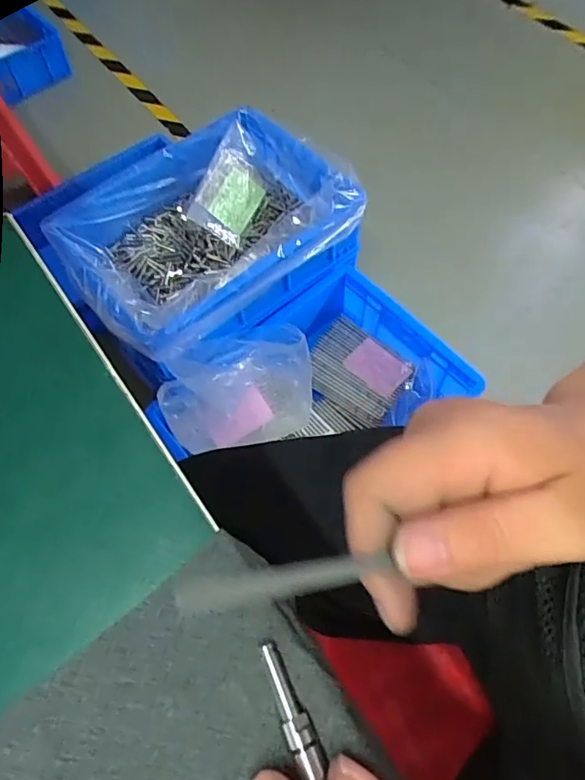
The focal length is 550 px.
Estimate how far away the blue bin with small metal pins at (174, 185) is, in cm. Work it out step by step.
Edge pixels: (95, 314), (341, 168)
Physical size: about 44.6 cm
Apparent size = sqrt((341 - 95)^2 + (314 - 168)^2) = 286 px
Distance = focal length * physical size / apparent size = 550 * 44.6 / 286 = 85.8 cm
